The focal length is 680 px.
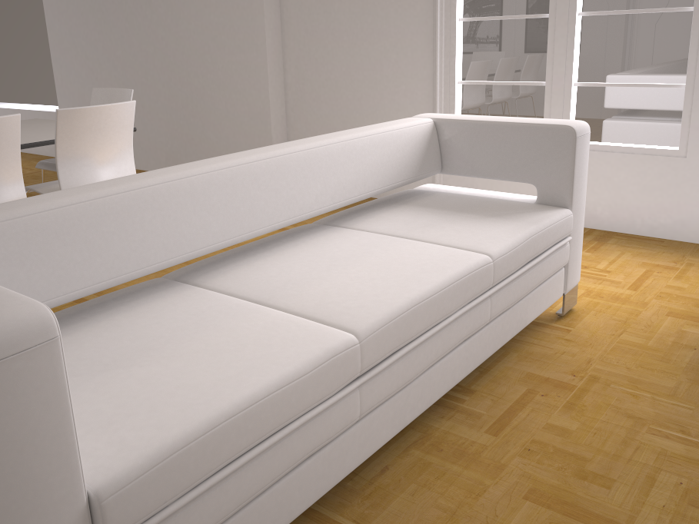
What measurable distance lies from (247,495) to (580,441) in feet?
3.77

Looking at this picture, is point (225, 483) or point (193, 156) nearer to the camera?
point (225, 483)

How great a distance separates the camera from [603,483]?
196 centimetres

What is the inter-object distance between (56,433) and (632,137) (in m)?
3.83

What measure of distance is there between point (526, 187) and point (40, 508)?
12.9 ft

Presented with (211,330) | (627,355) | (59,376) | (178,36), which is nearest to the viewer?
(59,376)

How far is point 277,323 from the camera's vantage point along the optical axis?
1773 mm

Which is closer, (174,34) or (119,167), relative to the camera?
(119,167)

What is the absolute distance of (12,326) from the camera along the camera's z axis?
1004 mm

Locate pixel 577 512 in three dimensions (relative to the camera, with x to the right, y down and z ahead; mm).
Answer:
(601, 663, 1846)

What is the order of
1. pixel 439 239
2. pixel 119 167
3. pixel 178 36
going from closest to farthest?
pixel 439 239, pixel 119 167, pixel 178 36

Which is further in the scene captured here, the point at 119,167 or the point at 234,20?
the point at 234,20

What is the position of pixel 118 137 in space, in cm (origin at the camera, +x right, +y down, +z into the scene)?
(-128, -69, 370)

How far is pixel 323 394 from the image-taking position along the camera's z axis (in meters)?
1.63

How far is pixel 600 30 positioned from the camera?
4017 mm

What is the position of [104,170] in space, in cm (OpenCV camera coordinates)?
(-134, -50, 368)

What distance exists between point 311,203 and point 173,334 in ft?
2.90

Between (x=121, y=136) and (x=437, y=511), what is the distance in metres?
2.75

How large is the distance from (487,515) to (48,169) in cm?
378

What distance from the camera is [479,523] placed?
181cm

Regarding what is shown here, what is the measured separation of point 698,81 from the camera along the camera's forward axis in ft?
12.3

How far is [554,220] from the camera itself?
2691 millimetres

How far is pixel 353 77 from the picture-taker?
16.8 feet
